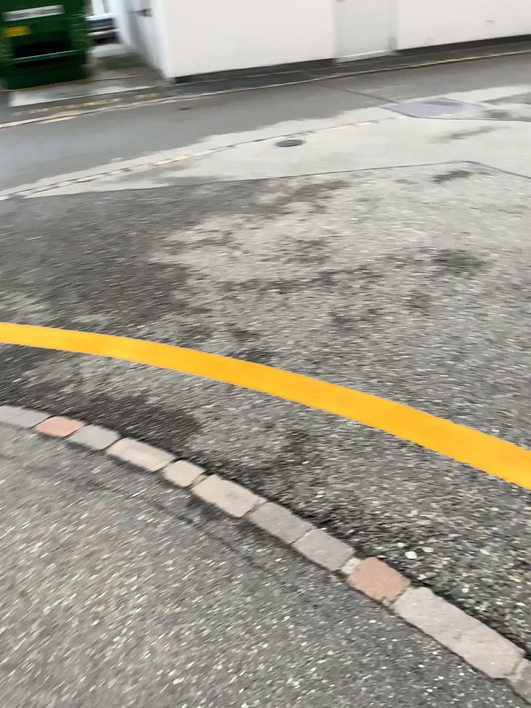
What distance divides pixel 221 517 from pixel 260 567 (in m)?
0.21

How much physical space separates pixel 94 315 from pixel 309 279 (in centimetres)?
112

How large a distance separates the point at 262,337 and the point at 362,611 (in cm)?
140

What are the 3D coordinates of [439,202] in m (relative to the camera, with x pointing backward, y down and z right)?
(-3.90, -0.96, 1.17)

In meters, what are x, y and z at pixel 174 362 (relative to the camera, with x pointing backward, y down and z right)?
(-2.46, 0.07, -0.38)

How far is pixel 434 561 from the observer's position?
1.50 m

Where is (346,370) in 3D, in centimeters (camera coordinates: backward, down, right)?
(-228, 9, 32)

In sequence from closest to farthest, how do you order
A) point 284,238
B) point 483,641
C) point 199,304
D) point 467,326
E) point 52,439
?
point 483,641 → point 52,439 → point 467,326 → point 199,304 → point 284,238

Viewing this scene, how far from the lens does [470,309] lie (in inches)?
103

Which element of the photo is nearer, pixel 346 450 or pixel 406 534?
pixel 406 534

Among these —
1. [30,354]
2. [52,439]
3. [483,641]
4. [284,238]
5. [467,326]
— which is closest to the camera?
[483,641]

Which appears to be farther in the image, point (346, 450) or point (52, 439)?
point (52, 439)

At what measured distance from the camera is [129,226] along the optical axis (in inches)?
162

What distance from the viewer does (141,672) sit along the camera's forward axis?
130cm

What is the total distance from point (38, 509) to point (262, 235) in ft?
7.72

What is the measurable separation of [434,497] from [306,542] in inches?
15.9

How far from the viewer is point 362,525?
1.62m

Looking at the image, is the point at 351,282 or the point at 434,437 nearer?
the point at 434,437

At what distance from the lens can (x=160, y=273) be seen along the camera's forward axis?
3326 millimetres

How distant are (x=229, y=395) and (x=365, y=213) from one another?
2.08 metres

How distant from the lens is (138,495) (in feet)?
5.84

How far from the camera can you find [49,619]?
144cm

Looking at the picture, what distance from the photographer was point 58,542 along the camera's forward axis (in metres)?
1.65
